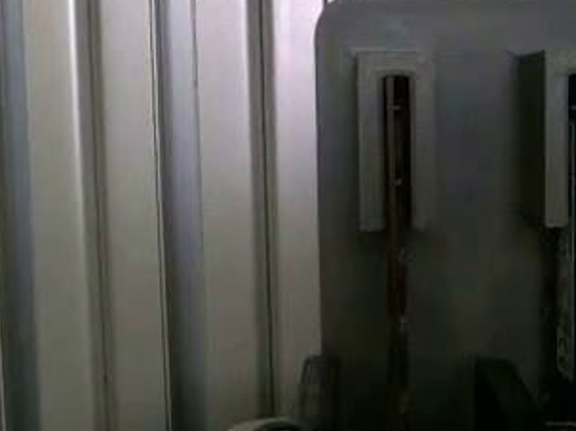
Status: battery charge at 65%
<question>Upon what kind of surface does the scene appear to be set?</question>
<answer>A grooved, pale metallic surface.</answer>
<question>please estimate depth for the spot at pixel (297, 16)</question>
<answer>About 16.9 cm.</answer>
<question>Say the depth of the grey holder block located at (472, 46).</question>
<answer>About 15.9 cm.</answer>
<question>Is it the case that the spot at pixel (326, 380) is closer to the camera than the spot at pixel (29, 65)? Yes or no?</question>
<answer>Yes.</answer>
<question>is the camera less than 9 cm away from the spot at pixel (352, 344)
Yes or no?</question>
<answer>No.</answer>
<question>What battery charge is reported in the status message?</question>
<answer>The reported battery charge is 65%.</answer>
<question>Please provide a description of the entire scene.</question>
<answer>A dark grey panel with rounded corners occupies the right side of the view, and raised grey holders on it grip thin, upright, dark strips. To the left is a pale metallic surface with long parallel ridges and grooves. The lighting is dim, and parts of dark objects and a pale rounded object are visible along the bottom edge.</answer>
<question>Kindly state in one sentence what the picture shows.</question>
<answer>The picture shows thin dark strips held in slotted grey holders on a grey panel, beside a ridged metallic surface.</answer>
